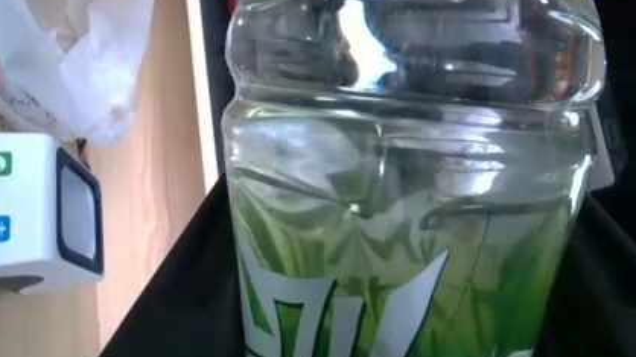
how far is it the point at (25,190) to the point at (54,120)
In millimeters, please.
183 millimeters
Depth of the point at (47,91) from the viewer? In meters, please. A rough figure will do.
0.42 meters
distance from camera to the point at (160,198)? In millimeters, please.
752 millimeters
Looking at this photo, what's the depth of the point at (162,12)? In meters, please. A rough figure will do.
0.84 meters
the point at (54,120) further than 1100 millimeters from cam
nope
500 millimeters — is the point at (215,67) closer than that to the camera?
nope
